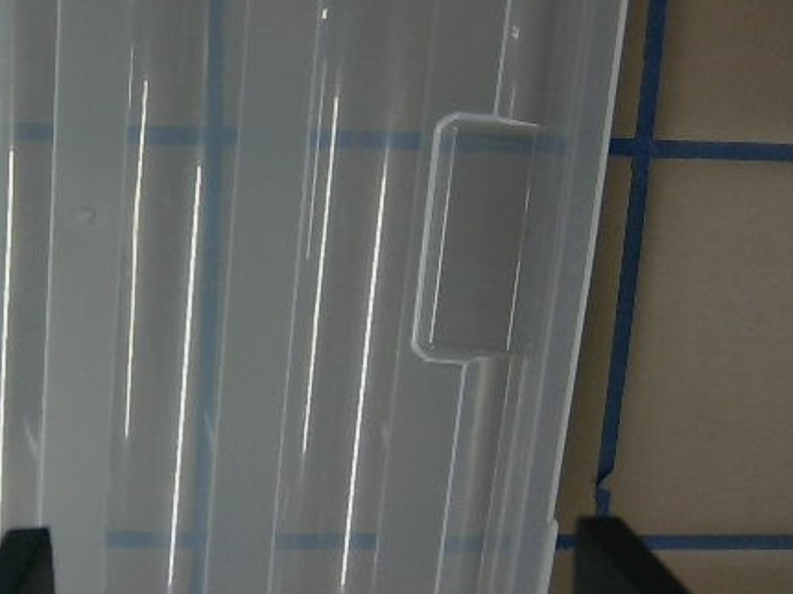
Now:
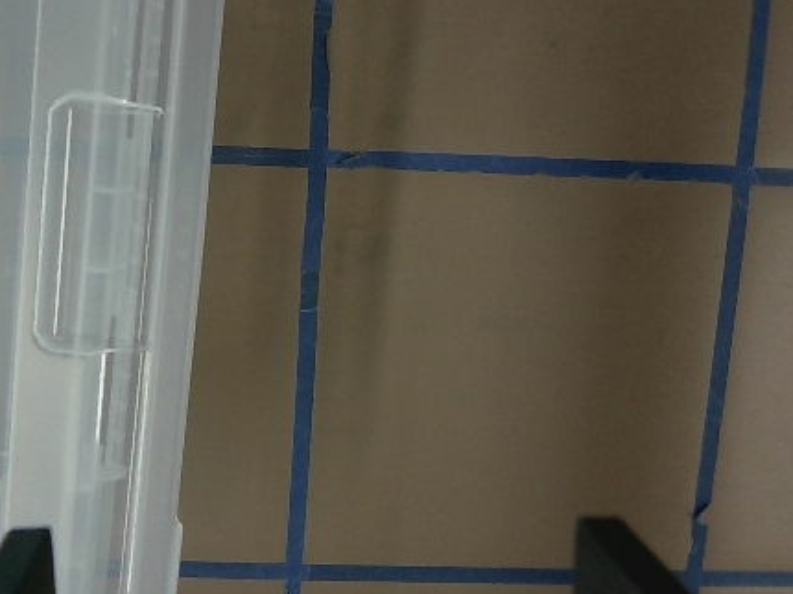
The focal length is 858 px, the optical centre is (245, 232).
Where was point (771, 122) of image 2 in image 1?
[670, 95]
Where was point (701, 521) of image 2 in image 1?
[603, 487]
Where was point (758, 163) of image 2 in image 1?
[658, 135]
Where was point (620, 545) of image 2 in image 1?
on the gripper
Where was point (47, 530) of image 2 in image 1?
on the gripper
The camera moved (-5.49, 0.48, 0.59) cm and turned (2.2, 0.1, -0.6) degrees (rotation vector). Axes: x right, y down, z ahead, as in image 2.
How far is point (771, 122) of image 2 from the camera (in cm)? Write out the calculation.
Match in image 1: (670, 95)
Lens distortion: small
Corrected for the turn = (670, 95) rotated by (-2.2, -0.1, 0.6) degrees = (667, 133)
Shift in x = 667 − 771 = -104 px
Pixels from centre = 667 − 245 = 422 px
Depth = (focal length × move right − pixels from centre × move ahead) ÷ shift = (858 × (-5.49) − 422 × 0.59) ÷ (-104) = (-4710.42 − 248.98) ÷ (-104) = -4959.4 ÷ (-104) = 47.7 cm
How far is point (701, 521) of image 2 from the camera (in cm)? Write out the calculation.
Match in image 1: (603, 487)
Lens distortion: small
Corrected for the turn = (603, 487) rotated by (-2.2, -0.1, 0.6) degrees = (603, 527)
Shift in x = 603 − 701 = -98 px
Pixels from centre = 603 − 245 = 358 px
Depth = (focal length × move right − pixels from centre × move ahead) ÷ shift = (858 × (-5.49) − 358 × 0.59) ÷ (-98) = (-4710.42 − 211.22) ÷ (-98) = -4921.64 ÷ (-98) = 50.2 cm
